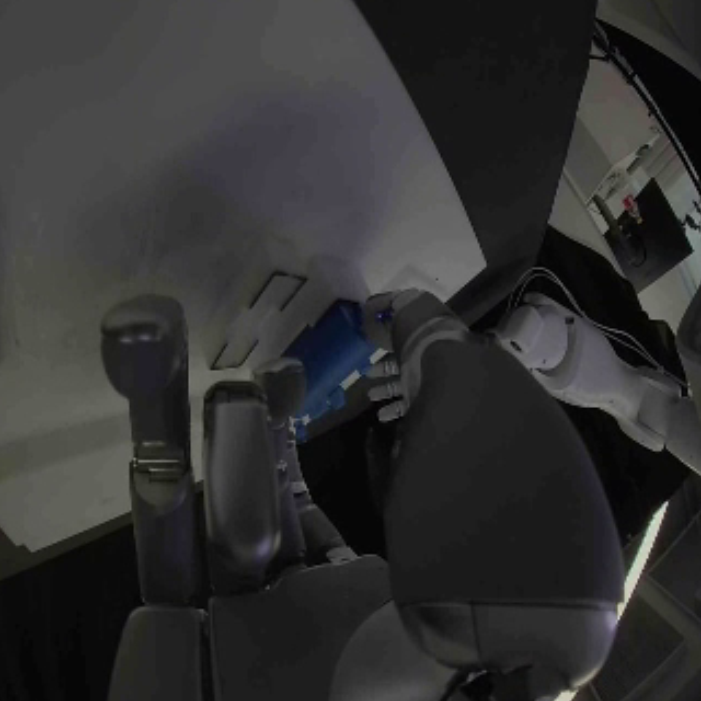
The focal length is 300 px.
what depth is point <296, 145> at Approx. 8.1cm.
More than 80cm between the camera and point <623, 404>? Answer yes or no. No.
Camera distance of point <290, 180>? Approx. 9.0cm.
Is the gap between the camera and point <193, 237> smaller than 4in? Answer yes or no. Yes.
